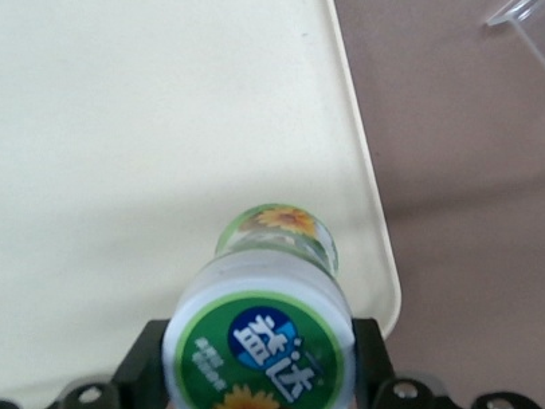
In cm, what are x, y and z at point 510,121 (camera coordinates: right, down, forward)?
(13.0, -4.5, 27.3)

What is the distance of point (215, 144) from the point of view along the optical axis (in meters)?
0.288

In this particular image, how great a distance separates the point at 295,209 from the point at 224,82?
104 mm

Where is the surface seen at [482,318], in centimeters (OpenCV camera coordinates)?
(12.2, 6.6, 29.9)

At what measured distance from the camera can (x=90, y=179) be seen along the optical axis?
0.978 feet

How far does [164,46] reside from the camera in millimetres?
279

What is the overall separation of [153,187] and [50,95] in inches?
3.01

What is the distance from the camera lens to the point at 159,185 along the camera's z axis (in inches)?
11.65

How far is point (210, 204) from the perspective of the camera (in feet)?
0.971

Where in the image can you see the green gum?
[259,356]

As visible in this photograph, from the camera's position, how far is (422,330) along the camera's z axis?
30.3 centimetres

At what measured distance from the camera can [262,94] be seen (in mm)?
280

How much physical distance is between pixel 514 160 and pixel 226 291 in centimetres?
20.8

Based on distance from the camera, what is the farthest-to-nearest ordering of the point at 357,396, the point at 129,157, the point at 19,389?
the point at 19,389, the point at 129,157, the point at 357,396

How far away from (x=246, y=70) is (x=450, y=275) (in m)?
0.163

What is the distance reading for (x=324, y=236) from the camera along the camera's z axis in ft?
0.676

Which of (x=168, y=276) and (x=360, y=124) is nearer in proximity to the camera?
(x=360, y=124)

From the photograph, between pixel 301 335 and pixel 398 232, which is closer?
pixel 301 335
